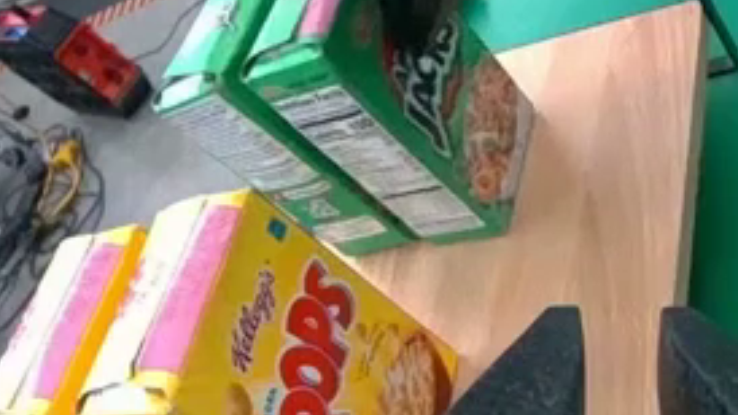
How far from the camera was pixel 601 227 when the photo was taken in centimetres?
34.1

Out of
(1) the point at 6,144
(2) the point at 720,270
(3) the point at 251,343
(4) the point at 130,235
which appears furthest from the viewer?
(1) the point at 6,144

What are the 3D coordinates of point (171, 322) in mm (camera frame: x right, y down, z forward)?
(-53, 32, 260)

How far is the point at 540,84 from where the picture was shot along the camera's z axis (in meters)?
0.415

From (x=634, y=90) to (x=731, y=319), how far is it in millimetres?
109

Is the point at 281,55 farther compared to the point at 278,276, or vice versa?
the point at 281,55

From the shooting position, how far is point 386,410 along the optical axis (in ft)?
1.009

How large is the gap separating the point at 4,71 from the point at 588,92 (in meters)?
3.797

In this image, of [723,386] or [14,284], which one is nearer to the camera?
[723,386]

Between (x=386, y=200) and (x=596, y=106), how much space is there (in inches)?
4.07

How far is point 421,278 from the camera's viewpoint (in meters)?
0.391

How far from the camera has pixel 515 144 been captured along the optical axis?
38.9cm

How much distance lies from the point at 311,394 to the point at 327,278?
1.53 inches

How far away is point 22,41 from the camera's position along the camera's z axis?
2905 mm

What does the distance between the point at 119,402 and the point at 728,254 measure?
23.5cm

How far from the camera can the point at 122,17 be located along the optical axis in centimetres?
355.2

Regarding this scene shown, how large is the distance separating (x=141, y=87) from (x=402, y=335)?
2.888 m

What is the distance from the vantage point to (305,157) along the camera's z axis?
36.3cm

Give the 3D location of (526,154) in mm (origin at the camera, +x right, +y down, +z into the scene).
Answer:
(72, -24, 393)

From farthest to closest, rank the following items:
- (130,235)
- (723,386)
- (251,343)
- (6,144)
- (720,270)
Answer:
(6,144), (720,270), (130,235), (251,343), (723,386)

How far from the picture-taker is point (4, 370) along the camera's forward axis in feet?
0.982

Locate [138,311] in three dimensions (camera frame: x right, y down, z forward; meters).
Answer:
(-0.064, 0.030, 0.270)
